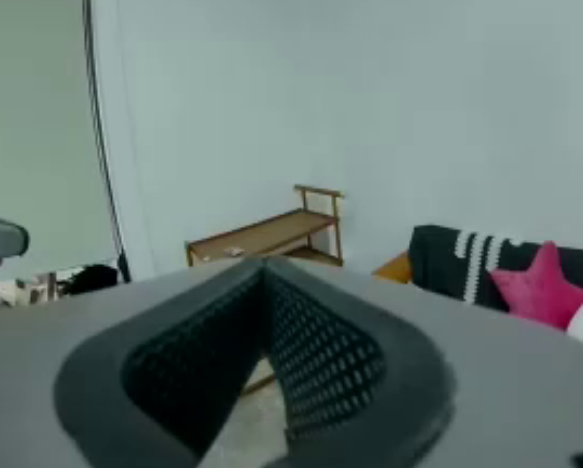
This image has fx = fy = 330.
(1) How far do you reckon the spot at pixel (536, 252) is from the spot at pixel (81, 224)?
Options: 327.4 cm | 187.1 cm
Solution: 187.1 cm
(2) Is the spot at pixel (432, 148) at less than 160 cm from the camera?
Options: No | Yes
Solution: Yes
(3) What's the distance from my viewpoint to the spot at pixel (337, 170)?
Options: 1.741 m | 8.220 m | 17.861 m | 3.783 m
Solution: 1.741 m
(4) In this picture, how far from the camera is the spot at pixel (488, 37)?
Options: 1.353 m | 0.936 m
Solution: 0.936 m
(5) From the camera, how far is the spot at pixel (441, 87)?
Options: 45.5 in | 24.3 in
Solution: 45.5 in
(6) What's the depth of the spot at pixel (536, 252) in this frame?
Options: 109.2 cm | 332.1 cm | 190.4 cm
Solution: 109.2 cm
